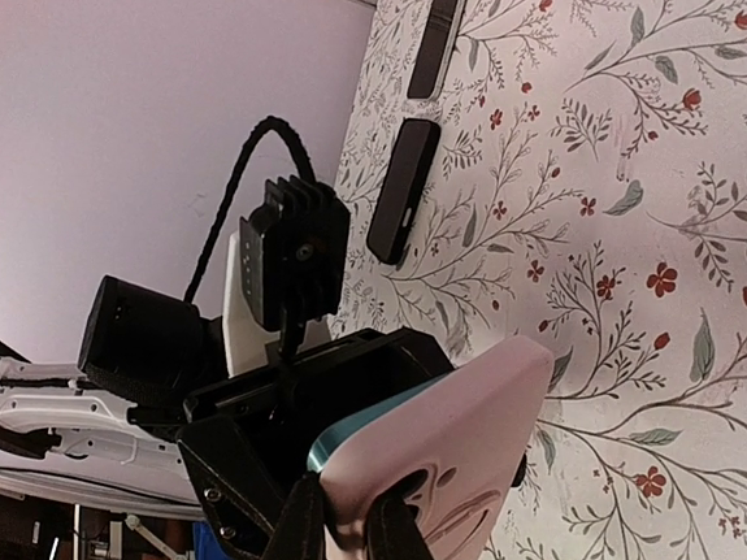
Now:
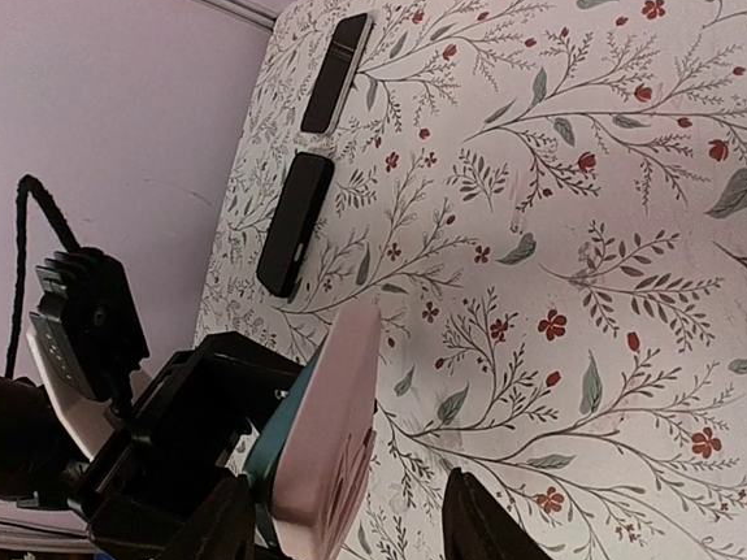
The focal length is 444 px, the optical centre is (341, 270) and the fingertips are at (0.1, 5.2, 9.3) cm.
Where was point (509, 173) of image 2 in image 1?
[613, 119]
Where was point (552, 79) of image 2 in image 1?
[649, 17]
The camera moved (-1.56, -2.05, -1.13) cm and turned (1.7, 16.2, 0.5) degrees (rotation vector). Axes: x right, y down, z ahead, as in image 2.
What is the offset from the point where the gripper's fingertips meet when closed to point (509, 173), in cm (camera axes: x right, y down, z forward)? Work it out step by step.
Match in image 1: (613, 119)
Lens distortion: too large to triangulate
Depth ≈ 26.2 cm
Right of the camera ≈ 10.6 cm
Down from the camera ≈ -6.1 cm
From the fingertips = (right, down, depth) - fingertips = (10.6, -6.1, 26.2) - (0.1, 5.2, 9.3) = (10.5, -11.3, 16.9) cm
Between the fingers? no
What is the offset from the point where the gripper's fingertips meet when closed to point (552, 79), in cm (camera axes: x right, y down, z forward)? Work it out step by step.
Match in image 1: (649, 17)
Lens distortion: too large to triangulate
Depth ≈ 24.2 cm
Right of the camera ≈ 13.4 cm
Down from the camera ≈ -12.1 cm
From the fingertips = (right, down, depth) - fingertips = (13.4, -12.1, 24.2) - (0.1, 5.2, 9.3) = (13.3, -17.3, 14.9) cm
Between the fingers? no
